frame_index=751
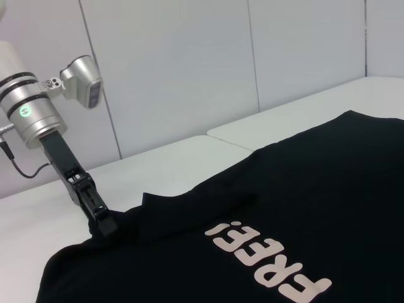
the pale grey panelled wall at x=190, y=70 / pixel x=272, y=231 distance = 507mm
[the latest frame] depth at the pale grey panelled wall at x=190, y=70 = 868mm
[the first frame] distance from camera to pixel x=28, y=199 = 700mm
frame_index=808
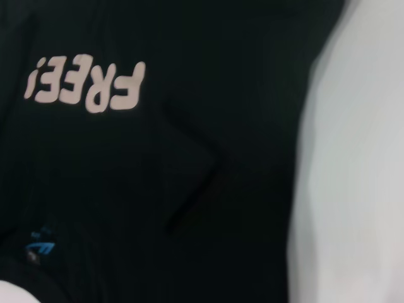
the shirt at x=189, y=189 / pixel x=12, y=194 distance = 217mm
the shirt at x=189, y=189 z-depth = 294mm
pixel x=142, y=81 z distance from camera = 348mm
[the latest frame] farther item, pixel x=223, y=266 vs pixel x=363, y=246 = pixel x=223, y=266
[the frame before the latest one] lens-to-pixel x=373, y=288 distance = 350mm
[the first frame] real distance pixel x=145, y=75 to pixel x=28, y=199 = 338mm
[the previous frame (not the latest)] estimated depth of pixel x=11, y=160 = 722mm
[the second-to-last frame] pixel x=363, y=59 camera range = 1122mm
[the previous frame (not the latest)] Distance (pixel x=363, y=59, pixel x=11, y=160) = 957mm
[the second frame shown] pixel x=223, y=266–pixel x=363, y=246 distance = 92mm
